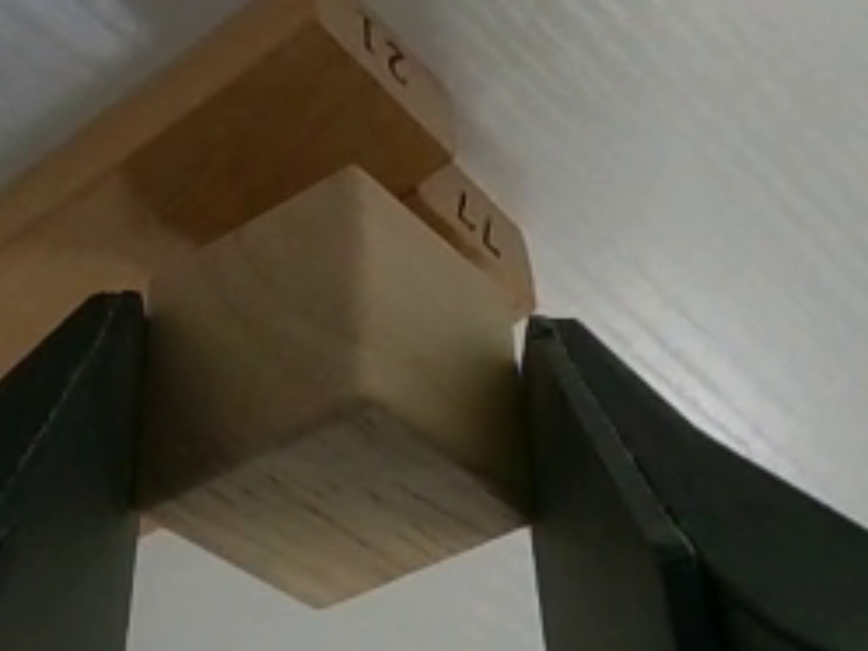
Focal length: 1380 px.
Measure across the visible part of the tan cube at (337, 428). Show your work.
Physical size ≈ 3.9 cm
Endpoints: (254, 221), (396, 575)
Size in pixels = sqrt((396 - 254)^2 + (575 - 221)^2) = 381 px
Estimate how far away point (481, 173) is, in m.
0.173
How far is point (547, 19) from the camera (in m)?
0.160
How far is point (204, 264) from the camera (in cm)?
14.4
